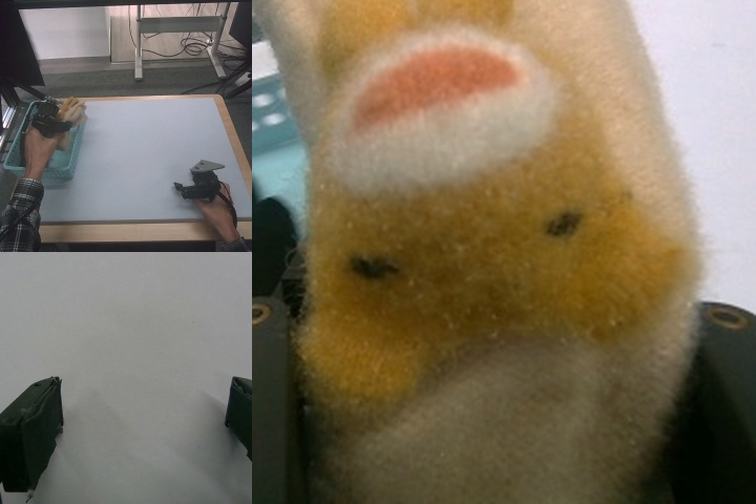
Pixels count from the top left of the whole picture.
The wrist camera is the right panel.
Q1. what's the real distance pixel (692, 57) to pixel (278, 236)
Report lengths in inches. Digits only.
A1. 10.3

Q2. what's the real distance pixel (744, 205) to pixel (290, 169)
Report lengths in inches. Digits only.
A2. 9.9

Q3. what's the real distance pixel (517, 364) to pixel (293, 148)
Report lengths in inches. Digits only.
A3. 9.3

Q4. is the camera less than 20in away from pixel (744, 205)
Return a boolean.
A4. True

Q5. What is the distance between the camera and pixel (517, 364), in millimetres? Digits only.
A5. 64

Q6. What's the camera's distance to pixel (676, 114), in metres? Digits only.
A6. 0.281

